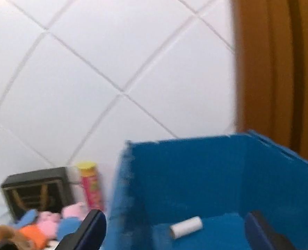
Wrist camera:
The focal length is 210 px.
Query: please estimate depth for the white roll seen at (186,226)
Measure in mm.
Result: The white roll seen at (186,226) is at a depth of 604 millimeters.
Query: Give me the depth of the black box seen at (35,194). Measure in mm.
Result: The black box seen at (35,194) has a depth from the camera of 699 millimeters.
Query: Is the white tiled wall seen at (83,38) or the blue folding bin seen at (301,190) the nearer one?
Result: Looking at the white tiled wall seen at (83,38) and the blue folding bin seen at (301,190), what sits nearer the lens is the blue folding bin.
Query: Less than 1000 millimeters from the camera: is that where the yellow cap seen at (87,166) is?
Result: yes
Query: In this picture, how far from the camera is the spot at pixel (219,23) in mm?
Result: From the viewpoint of this photo, the spot at pixel (219,23) is 780 millimeters away.
